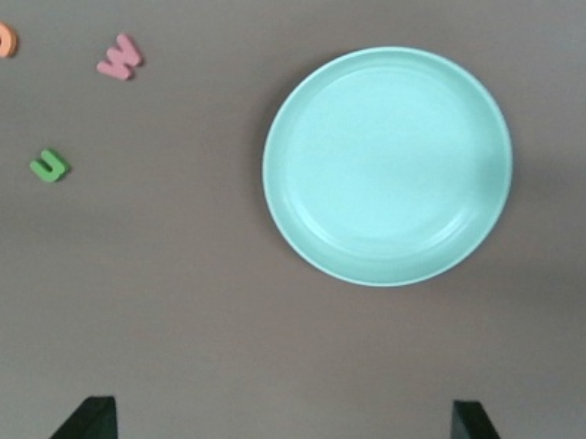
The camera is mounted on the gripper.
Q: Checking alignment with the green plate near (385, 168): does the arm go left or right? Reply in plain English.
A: Horizontally, the green plate near (385, 168) is offset from the gripper to the right.
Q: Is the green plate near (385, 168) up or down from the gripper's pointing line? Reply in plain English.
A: For pointing at the green plate near (385, 168), the required vertical shift in the gripper frame is up.
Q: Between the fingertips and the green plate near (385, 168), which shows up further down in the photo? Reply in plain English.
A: In the photo, the fingertips appear further down.
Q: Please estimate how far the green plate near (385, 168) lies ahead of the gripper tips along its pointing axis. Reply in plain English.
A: Counting only the direction the gripper points, the green plate near (385, 168) is ahead of the jaw tips by 31.8 cm.
